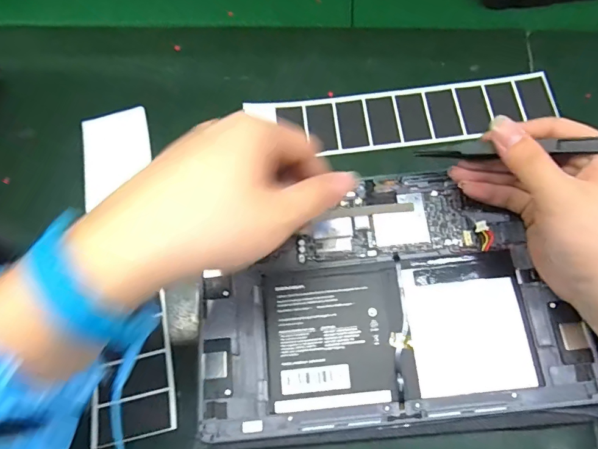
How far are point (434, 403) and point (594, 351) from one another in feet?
0.356

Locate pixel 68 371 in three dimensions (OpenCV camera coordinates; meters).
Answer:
(-0.096, 0.062, 0.183)

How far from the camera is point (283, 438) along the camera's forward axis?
0.268 metres

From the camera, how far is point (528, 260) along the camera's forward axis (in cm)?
28.7

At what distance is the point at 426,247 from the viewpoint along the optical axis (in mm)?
299

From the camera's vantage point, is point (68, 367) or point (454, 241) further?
point (454, 241)

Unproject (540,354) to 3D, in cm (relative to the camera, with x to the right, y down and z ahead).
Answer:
(15.7, 8.4, 26.8)

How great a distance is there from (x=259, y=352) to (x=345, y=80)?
9.81 inches

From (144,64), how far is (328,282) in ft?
0.951

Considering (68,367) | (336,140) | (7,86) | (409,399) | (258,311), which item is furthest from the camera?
(7,86)

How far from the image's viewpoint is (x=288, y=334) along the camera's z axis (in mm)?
286

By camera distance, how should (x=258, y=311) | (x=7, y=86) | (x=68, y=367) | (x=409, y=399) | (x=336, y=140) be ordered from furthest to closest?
1. (x=7, y=86)
2. (x=336, y=140)
3. (x=258, y=311)
4. (x=409, y=399)
5. (x=68, y=367)

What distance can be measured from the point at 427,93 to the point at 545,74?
0.106m

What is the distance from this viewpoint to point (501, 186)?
28.1cm

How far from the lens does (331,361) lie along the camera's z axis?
278 millimetres

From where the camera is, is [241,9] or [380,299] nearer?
[380,299]

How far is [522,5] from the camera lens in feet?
1.306

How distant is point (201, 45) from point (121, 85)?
86mm

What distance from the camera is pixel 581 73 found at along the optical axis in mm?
369

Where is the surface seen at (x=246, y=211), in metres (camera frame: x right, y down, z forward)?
(-0.024, -0.006, 0.198)

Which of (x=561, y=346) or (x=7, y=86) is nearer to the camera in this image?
(x=561, y=346)

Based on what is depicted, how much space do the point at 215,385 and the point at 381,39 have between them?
0.334m

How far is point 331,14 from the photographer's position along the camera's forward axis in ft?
1.410
